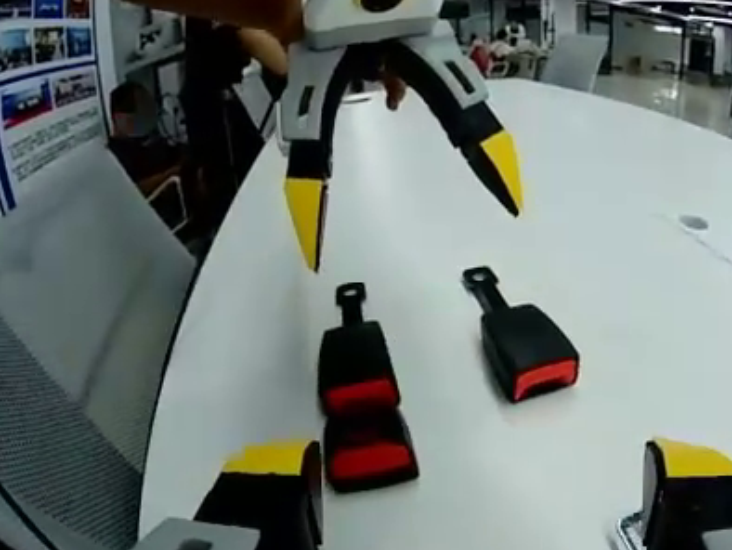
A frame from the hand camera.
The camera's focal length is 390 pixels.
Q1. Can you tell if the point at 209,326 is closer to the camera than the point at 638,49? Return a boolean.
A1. true

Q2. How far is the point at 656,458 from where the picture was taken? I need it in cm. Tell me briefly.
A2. Depth: 7.5 cm.

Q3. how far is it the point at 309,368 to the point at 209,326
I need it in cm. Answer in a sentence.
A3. The distance is about 13.9 cm.

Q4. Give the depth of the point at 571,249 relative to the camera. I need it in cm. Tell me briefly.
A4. Estimated at 37.0 cm.

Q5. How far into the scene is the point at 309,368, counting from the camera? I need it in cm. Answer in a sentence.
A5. The point at 309,368 sits about 30.4 cm away.

